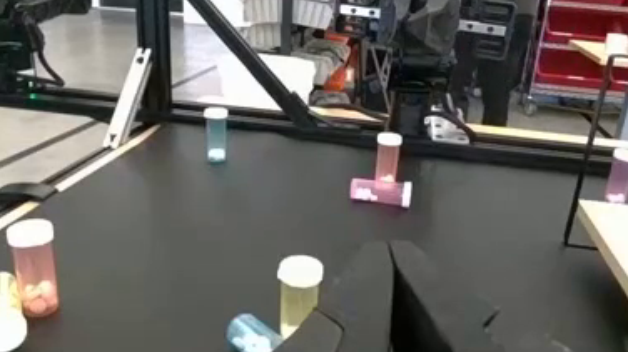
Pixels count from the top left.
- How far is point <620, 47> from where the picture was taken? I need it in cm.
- 242.7 cm
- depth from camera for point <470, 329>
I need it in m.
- 0.067 m
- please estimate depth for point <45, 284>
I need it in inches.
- 14.5 in
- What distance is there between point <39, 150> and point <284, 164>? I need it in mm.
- 2600 mm
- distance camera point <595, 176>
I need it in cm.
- 68.2 cm
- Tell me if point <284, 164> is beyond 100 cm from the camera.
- no
